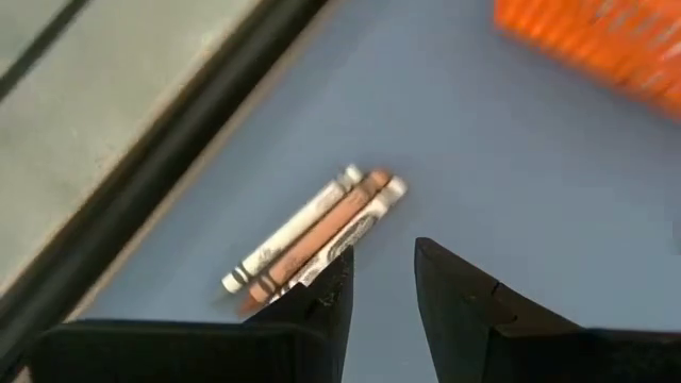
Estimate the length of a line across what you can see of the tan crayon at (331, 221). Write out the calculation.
True size ≈ 9.0 cm
Edges: (239, 311), (383, 171)
Apparent size = √((383 - 239)² + (311 - 171)²) = 201 px
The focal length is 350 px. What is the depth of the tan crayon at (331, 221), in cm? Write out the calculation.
Distance = focal length × true size / apparent size = 350 × 9.0 / 201 = 15.7 cm
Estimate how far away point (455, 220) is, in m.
0.153
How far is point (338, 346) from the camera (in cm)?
7.6
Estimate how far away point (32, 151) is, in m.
0.665
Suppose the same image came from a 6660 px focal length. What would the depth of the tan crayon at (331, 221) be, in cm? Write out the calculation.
Distance = focal length × true size / apparent size = 6660 × 9.0 / 201 = 298.2 cm
